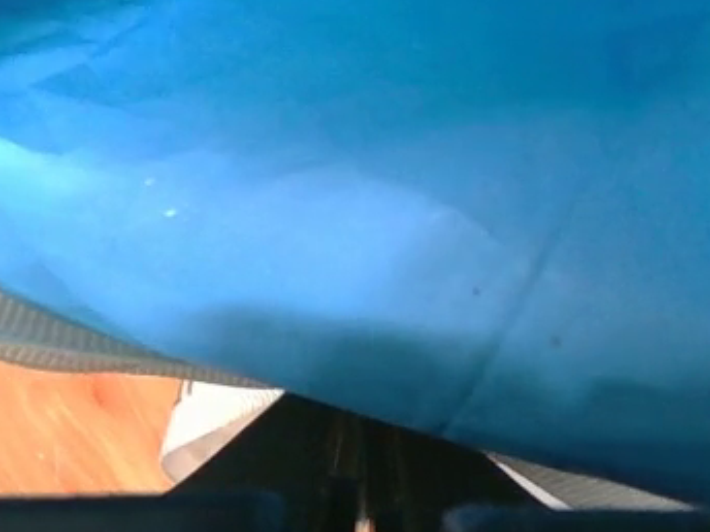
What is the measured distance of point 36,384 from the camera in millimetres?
233

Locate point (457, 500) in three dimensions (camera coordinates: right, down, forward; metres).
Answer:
(0.009, 0.021, 0.079)

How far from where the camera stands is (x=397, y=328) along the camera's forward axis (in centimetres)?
9.7

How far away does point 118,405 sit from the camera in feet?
0.709

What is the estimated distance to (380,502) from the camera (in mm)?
82

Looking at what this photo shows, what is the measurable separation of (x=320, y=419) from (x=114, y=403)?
0.422 ft

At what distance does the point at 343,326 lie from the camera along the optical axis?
0.322 ft

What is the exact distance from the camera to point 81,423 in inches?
9.11

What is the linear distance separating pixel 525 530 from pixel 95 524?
0.016 meters

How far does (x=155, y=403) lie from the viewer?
0.673 ft

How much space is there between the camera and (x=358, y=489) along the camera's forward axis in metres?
0.085

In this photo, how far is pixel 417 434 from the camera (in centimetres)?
9.6

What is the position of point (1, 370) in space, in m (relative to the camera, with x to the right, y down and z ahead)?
(-0.095, 0.028, 0.241)

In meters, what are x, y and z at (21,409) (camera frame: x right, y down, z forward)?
(-0.092, 0.039, 0.247)
